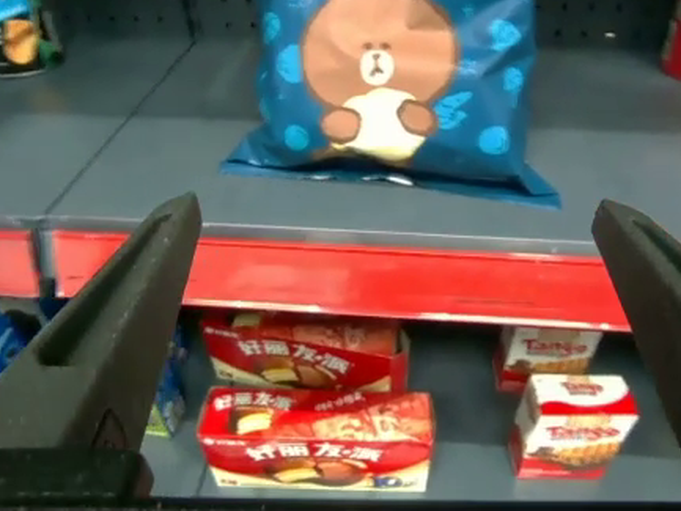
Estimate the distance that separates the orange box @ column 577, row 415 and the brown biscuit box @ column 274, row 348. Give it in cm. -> 34.6 centimetres
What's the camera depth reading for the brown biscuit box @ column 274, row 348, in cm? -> 62.5 centimetres
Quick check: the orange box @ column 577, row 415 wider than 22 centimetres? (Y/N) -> N
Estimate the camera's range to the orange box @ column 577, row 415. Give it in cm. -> 51.7 centimetres
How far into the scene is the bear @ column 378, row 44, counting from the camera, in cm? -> 28.4 centimetres
